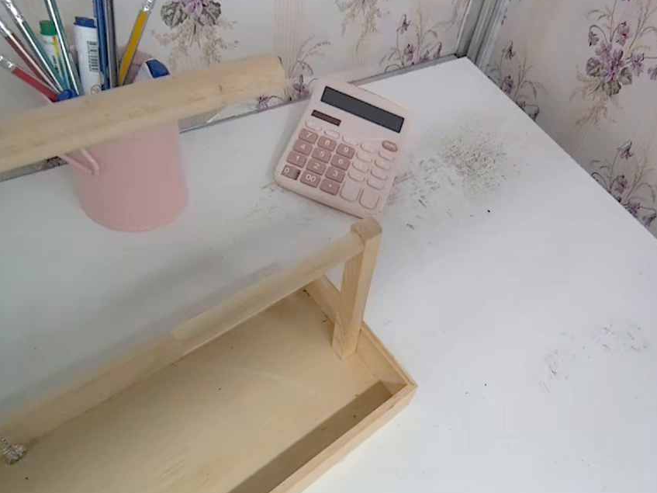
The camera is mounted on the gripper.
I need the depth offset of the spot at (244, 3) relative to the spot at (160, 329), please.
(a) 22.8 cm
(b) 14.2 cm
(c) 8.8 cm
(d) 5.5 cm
(b) 14.2 cm
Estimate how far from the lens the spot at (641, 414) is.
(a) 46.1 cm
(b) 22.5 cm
(a) 46.1 cm
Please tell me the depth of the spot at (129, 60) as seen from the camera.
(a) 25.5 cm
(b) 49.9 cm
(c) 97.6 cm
(b) 49.9 cm
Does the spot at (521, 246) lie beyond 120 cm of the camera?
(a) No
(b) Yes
(a) No
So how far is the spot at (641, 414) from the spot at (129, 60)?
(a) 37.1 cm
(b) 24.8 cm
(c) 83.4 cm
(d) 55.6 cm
(d) 55.6 cm
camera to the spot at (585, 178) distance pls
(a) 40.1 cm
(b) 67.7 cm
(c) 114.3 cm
(b) 67.7 cm
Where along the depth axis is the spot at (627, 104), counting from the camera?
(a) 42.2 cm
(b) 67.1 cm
(b) 67.1 cm
